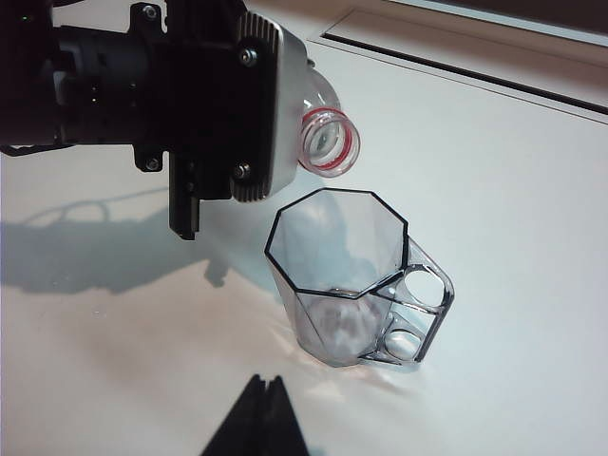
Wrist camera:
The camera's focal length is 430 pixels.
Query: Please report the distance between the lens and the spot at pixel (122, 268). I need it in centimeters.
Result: About 36.3 cm
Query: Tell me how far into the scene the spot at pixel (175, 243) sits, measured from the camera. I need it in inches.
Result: About 14.8 in
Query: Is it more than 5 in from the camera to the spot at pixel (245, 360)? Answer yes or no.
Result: Yes
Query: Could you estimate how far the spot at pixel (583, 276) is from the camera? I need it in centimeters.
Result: About 32.9 cm
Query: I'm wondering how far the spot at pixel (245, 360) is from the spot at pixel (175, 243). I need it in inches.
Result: About 5.1 in
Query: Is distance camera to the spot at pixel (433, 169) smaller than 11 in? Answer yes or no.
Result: No
